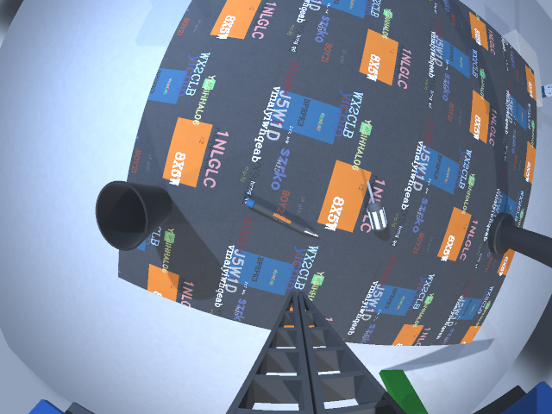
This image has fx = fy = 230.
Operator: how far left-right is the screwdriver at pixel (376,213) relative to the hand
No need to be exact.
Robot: Right: 0.12 meters
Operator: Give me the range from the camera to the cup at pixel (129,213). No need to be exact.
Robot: 0.29 meters
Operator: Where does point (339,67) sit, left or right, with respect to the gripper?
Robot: Right
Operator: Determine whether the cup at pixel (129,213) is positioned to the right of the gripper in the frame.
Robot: No
